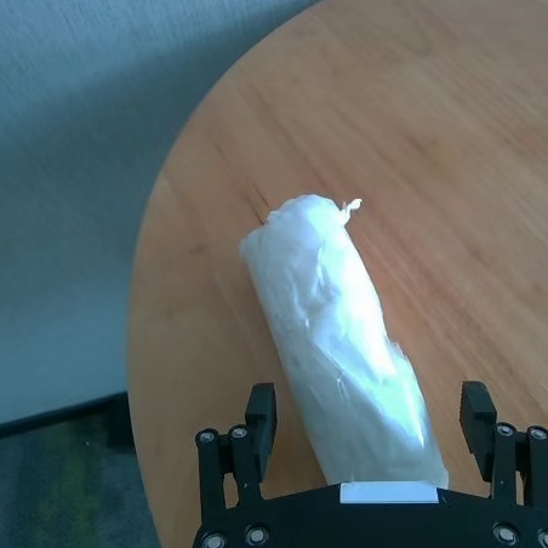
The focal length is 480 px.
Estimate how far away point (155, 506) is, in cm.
17.9
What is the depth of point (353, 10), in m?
0.363
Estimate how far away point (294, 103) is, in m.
0.305
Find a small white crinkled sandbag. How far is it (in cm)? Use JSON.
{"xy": [335, 336], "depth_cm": 16.5}
